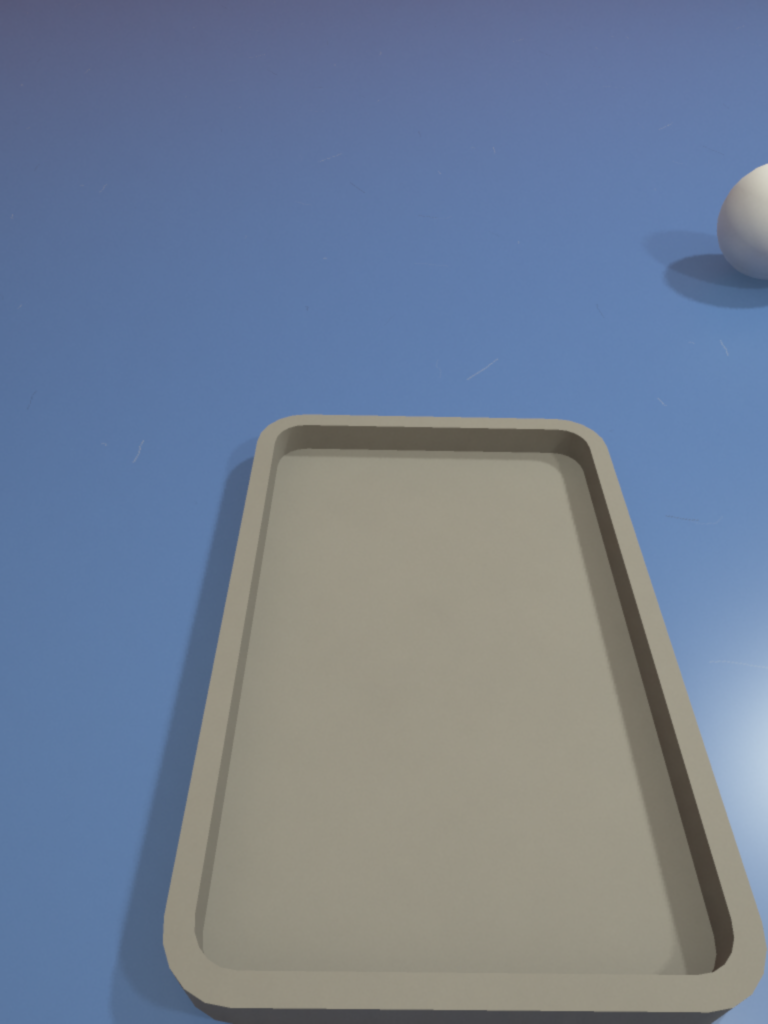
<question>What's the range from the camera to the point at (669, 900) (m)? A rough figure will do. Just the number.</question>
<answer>0.17</answer>
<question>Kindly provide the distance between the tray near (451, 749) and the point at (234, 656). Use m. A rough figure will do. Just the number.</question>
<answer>0.06</answer>
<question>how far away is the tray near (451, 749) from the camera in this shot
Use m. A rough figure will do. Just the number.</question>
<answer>0.20</answer>
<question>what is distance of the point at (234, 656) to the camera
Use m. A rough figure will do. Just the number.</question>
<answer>0.20</answer>
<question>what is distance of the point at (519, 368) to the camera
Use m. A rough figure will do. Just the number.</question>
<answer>0.33</answer>
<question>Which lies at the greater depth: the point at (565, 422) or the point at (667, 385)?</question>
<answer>point at (667, 385)</answer>
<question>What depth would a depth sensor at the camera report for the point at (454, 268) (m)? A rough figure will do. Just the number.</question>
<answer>0.40</answer>
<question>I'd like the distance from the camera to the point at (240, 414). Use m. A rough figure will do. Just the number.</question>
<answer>0.30</answer>
